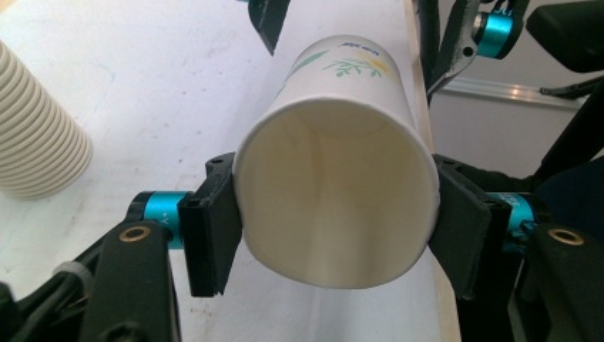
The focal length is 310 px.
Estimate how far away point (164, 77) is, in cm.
31.4
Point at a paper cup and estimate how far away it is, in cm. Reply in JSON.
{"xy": [336, 178], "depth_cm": 13.2}
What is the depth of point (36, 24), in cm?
37.0
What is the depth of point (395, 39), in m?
0.344
